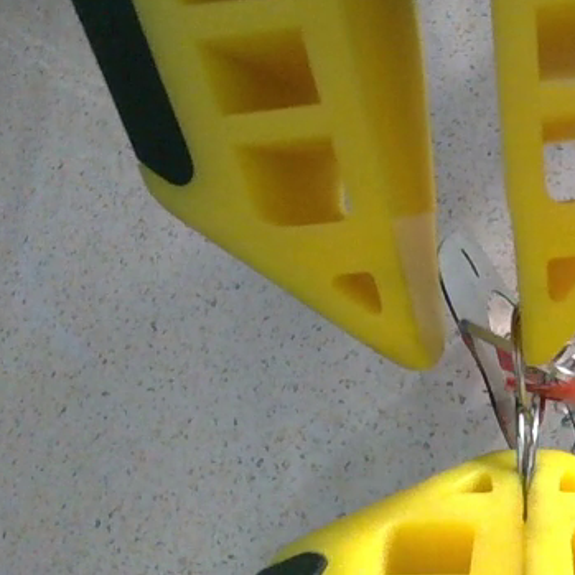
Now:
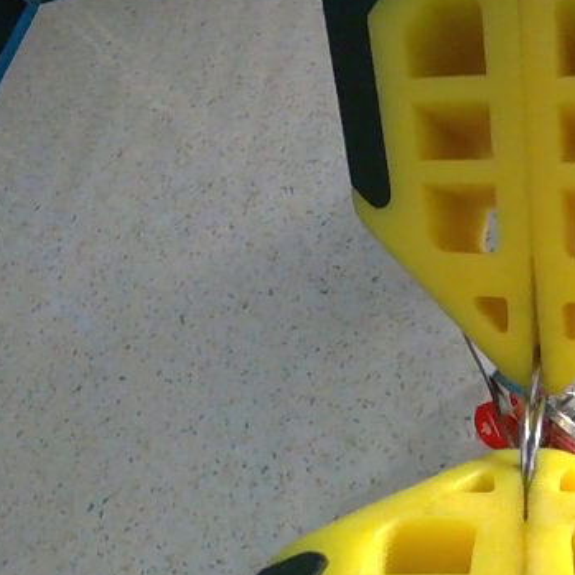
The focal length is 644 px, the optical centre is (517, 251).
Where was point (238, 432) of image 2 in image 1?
[227, 430]
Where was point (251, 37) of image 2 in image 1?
hidden
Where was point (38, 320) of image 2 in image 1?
[11, 348]
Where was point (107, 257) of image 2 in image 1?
[68, 274]
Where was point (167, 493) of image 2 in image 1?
[169, 499]
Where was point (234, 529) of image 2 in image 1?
[240, 524]
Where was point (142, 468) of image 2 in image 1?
[141, 478]
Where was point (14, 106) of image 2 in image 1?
out of view
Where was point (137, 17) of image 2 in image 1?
[51, 16]
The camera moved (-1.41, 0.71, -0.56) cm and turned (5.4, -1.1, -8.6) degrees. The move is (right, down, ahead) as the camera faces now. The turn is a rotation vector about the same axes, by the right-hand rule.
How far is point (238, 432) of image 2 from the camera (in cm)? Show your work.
In image 1: (227, 430)
Lens distortion: small
Without the rotation = (227, 430) rotated by (-5.4, 1.1, 8.6) degrees = (205, 449)
Disparity in x = 205 - 238 = -33 px
Pixels from centre = 205 - 517 = -312 px
Depth = (focal length × move right - pixels from centre × move ahead) / disparity = (644 × (-1.41) - (-312) × (-0.56)) / (-33) = (-908.04 - 174.72) / (-33) = -1082.76 / (-33) = 32.8 cm
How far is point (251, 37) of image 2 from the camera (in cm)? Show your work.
In image 1: hidden, so can't triangulate
Depth by eye ≈ 50.9 cm
